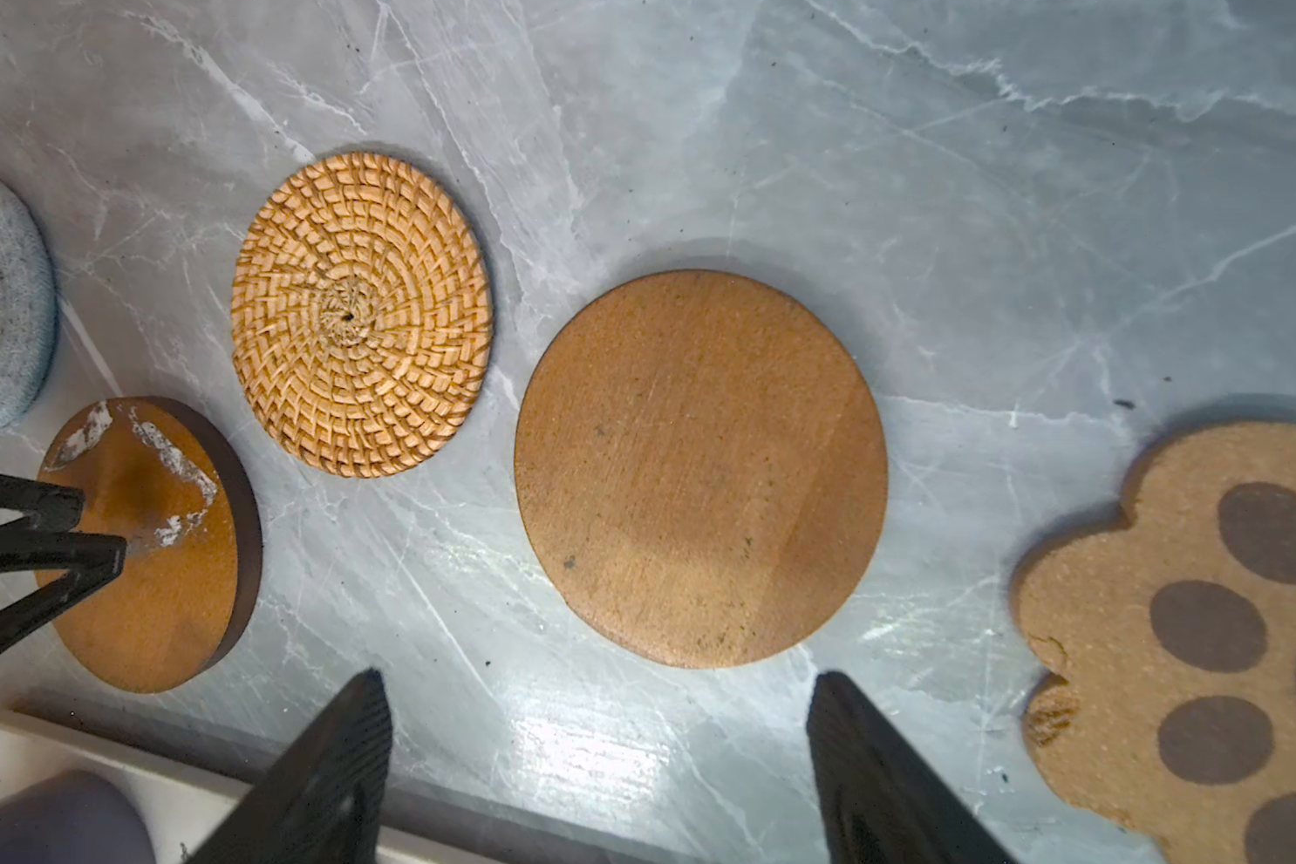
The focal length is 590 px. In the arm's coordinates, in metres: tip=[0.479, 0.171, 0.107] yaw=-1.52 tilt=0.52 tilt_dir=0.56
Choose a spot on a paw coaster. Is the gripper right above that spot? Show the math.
Paw coaster: pixel (1247, 633)
Going straight down, the gripper lands at: (687, 552)
Gap right in the image ≈ 0.138 m
Gap up in the image ≈ -0.008 m
Image right, in the arm's axes = (cos(yaw), sin(yaw)) = (cos(-1.52), sin(-1.52)) = (0.051, -0.999)
Image up, in the arm's axes = (-sin(yaw), cos(yaw)) = (0.999, 0.051)
Move = gap right · image right + gap up · image up = 0.138 · (0.051, -0.999) + (-0.008) · (0.999, 0.051) = (-0.001, -0.138) m
Goal = tip + move = (0.479, 0.171) + (-0.001, -0.138) = (0.478, 0.033) m
Length of the move = √((-0.001)² + (-0.138)²) = 0.138 m
Lined up (within 0.02 m)? 0.138 ≥ 0.02, so no
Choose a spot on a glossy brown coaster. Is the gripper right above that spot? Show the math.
Glossy brown coaster: pixel (700, 462)
Going straight down, the gripper lands at: (687, 552)
Gap right in the image ≈ 0.004 m
Gap up in the image ≈ 0.026 m
Image right, in the arm's axes = (cos(yaw), sin(yaw)) = (cos(-1.52), sin(-1.52)) = (0.051, -0.999)
Image up, in the arm's axes = (-sin(yaw), cos(yaw)) = (0.999, 0.051)
Move = gap right · image right + gap up · image up = 0.004 · (0.051, -0.999) + 0.026 · (0.999, 0.051) = (0.026, -0.003) m
Goal = tip + move = (0.479, 0.171) + (0.026, -0.003) = (0.505, 0.168) m
Length of the move = √(0.026² + (-0.003)²) = 0.026 m
Lined up (within 0.02 m)? 0.026 ≥ 0.02, so no
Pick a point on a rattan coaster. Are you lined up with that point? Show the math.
Rattan coaster: pixel (363, 313)
Going straight down, the gripper lands at: (687, 552)
Gap right in the image ≈ -0.115 m
Gap up in the image ≈ 0.068 m
Image right, in the arm's axes = (cos(yaw), sin(yaw)) = (cos(-1.52), sin(-1.52)) = (0.051, -0.999)
Image up, in the arm's axes = (-sin(yaw), cos(yaw)) = (0.999, 0.051)
Move = gap right · image right + gap up · image up = -0.115 · (0.051, -0.999) + 0.068 · (0.999, 0.051) = (0.062, 0.118) m
Goal = tip + move = (0.479, 0.171) + (0.062, 0.118) = (0.541, 0.289) m
Length of the move = √(0.062² + 0.118²) = 0.133 m
Lined up (within 0.02 m)? 0.133 ≥ 0.02, so no
